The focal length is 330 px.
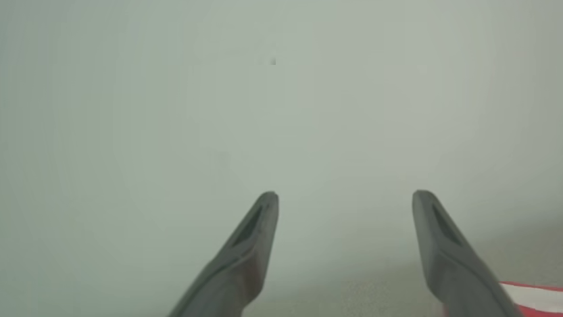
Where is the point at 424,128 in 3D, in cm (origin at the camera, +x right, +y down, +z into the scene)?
(21.6, -4.7, 47.0)

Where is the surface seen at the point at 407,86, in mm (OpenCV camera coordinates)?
(179, -104, 454)

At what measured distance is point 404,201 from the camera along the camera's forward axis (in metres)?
0.494

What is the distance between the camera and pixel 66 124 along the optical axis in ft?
1.392

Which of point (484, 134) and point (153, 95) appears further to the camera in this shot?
point (484, 134)

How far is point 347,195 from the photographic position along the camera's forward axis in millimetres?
479

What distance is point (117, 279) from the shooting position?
468 millimetres

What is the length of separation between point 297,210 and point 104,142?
0.253 meters

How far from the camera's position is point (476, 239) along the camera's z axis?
52.3cm

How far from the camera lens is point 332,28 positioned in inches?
16.99

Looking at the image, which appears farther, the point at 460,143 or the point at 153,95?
the point at 460,143

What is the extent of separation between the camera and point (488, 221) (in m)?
0.518

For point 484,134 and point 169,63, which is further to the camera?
point 484,134

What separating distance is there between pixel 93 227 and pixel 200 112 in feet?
0.660

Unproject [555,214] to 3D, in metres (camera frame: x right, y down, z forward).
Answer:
(0.523, 0.103, 0.529)

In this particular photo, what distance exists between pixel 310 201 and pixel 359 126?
129mm

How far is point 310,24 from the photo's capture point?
42.8 centimetres

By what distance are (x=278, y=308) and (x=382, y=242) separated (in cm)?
23.4

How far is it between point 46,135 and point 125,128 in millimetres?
86

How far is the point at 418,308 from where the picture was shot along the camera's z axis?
0.971 ft

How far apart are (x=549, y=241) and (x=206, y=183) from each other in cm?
46.3
